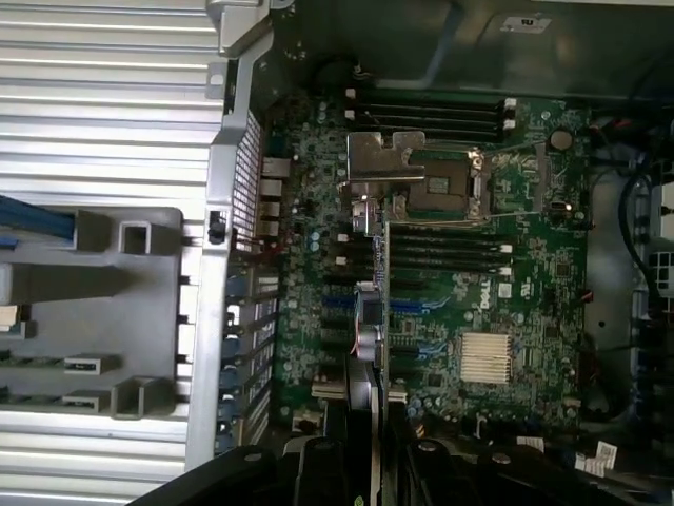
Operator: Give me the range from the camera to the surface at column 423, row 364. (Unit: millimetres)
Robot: I'd estimate 387 millimetres.
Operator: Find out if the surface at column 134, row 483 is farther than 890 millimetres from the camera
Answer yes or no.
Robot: No.
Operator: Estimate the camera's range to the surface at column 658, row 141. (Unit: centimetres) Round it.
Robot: Estimated at 37 centimetres.
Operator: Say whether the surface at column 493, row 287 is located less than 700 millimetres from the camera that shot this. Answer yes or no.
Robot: Yes.
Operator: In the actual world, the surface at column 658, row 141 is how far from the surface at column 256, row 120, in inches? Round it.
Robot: Straight line: 14 inches.
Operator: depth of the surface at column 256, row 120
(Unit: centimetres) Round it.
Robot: It's about 32 centimetres away.
